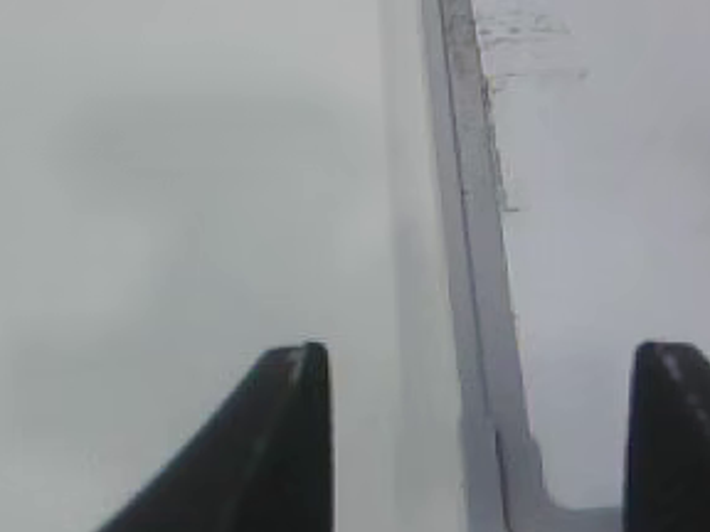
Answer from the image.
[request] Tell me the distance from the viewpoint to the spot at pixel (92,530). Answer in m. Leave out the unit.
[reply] 0.338
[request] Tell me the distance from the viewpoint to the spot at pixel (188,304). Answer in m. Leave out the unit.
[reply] 0.371
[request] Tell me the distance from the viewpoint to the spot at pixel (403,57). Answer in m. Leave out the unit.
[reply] 0.410
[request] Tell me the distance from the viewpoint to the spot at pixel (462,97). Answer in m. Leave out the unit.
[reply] 0.391
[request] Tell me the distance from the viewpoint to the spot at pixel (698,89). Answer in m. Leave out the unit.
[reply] 0.380
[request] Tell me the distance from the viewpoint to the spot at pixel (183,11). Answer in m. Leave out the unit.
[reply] 0.435
